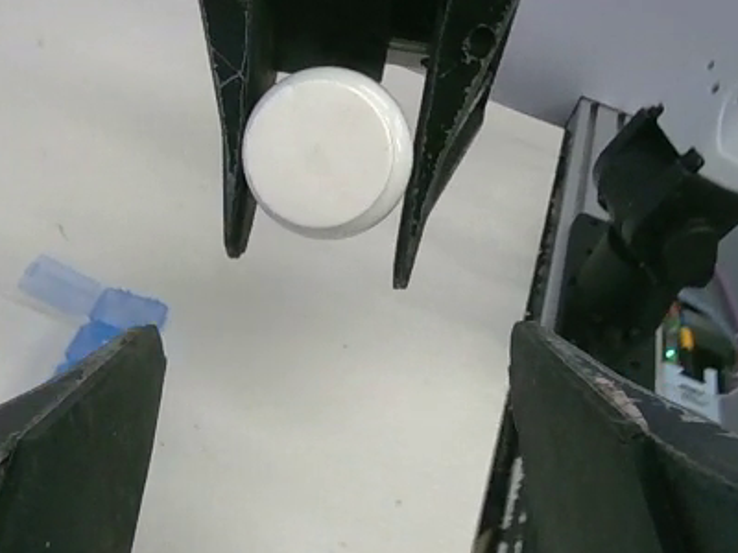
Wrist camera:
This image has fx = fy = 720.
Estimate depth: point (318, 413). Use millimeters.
Approx. 418 millimeters.
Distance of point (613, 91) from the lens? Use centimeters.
Approx. 74.3 centimeters.
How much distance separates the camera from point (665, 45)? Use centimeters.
Approx. 69.8 centimeters.
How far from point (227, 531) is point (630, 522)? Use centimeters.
Approx. 30.3 centimeters.
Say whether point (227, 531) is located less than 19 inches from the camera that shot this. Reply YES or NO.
YES.
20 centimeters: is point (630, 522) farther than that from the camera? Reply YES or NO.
NO.
